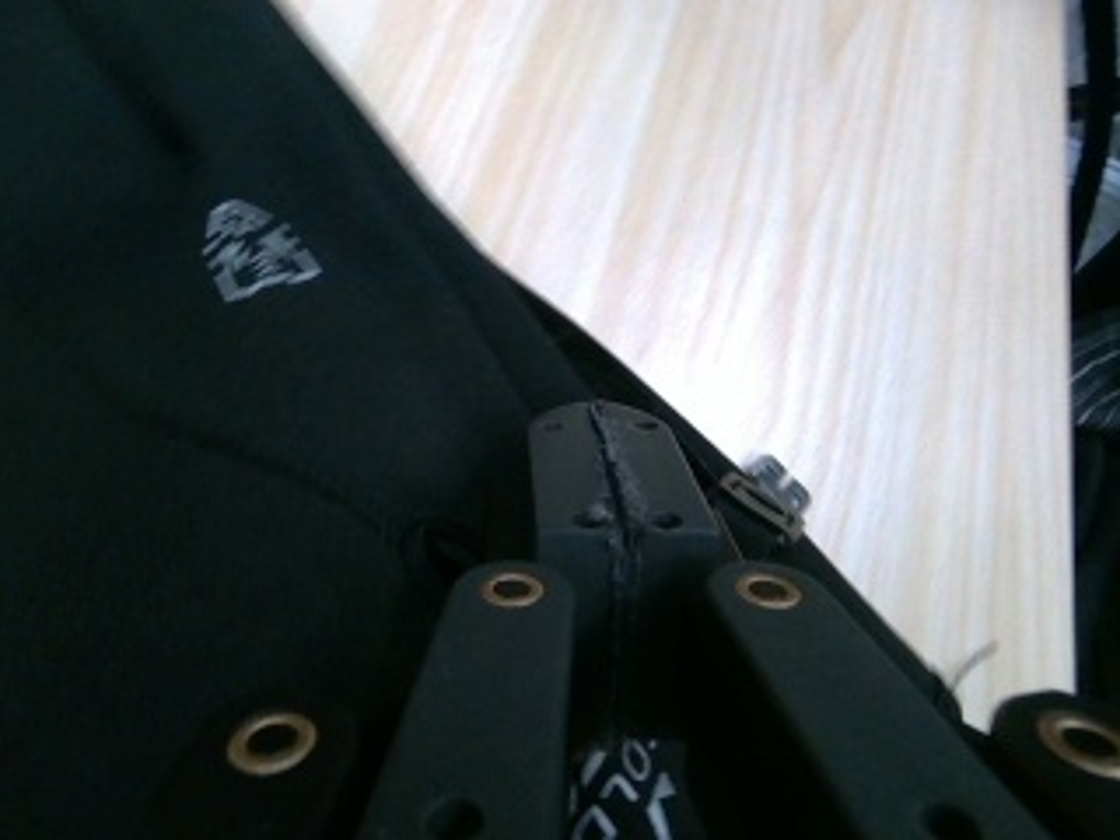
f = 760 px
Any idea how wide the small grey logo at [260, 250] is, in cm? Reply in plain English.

The width across the small grey logo at [260, 250] works out to 1.3 cm.

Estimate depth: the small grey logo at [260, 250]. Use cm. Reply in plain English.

Looking through the camera, the small grey logo at [260, 250] is about 11.2 cm away.

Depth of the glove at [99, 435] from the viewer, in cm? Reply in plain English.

Looking through the camera, the glove at [99, 435] is about 9.4 cm away.

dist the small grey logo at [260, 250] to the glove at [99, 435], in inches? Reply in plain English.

Measured point to point, the small grey logo at [260, 250] and the glove at [99, 435] are 1.4 in apart.

